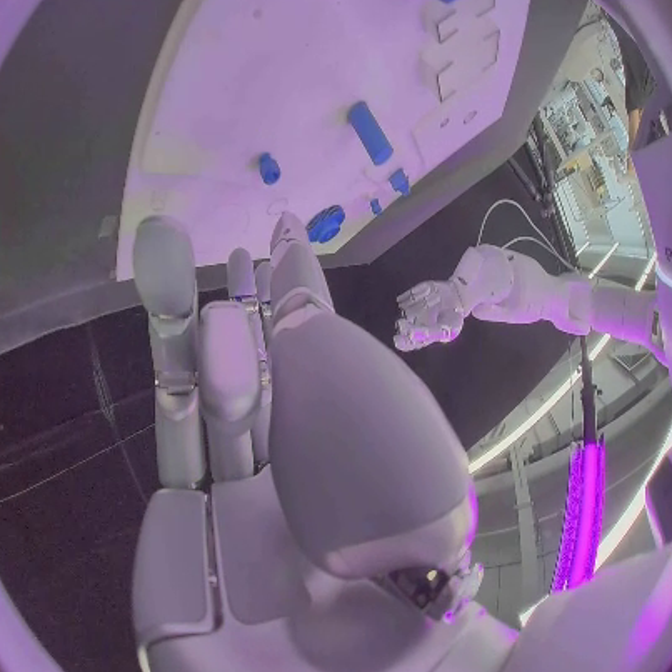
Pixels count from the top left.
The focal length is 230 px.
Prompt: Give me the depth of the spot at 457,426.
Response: 1.065 metres

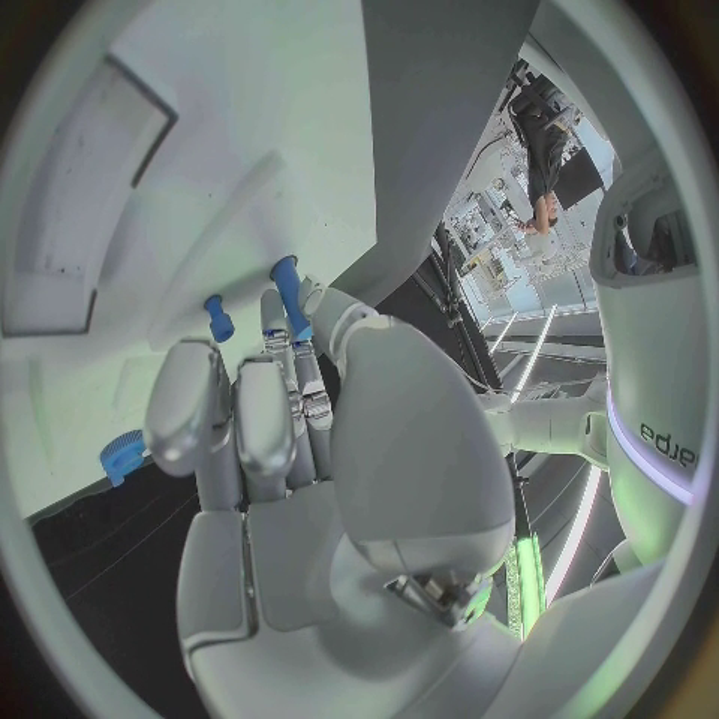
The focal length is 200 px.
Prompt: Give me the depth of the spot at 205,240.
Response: 0.069 metres

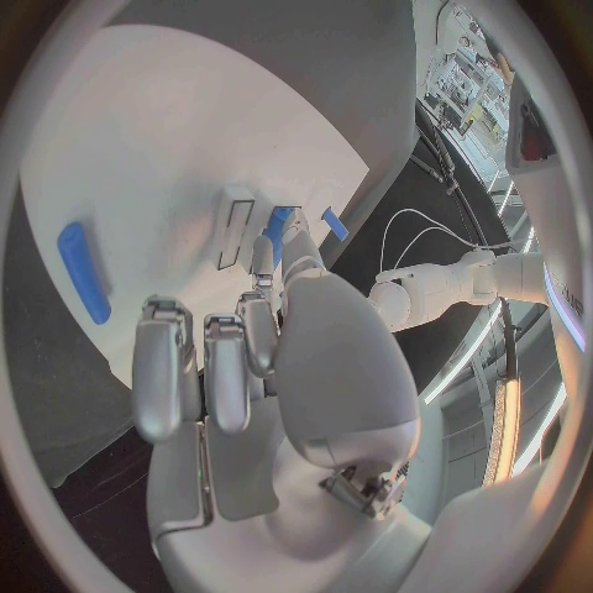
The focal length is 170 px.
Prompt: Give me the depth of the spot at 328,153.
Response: 0.143 metres

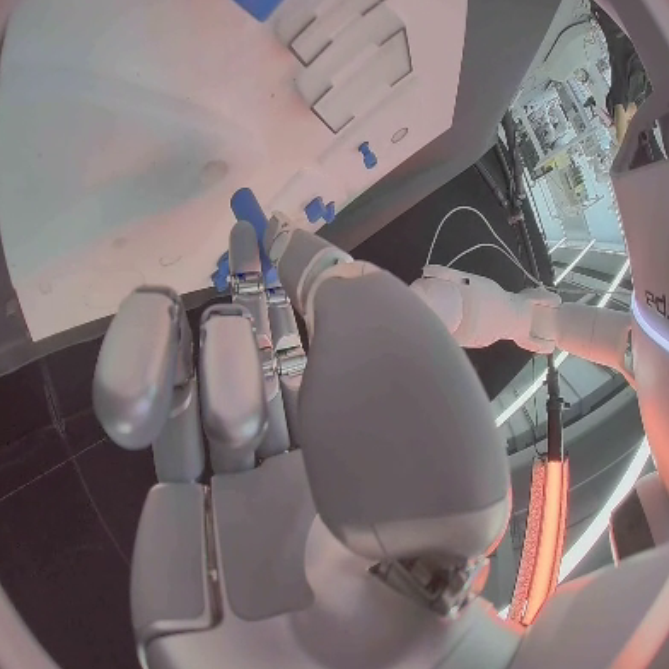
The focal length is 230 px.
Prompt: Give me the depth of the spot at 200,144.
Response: 0.102 metres

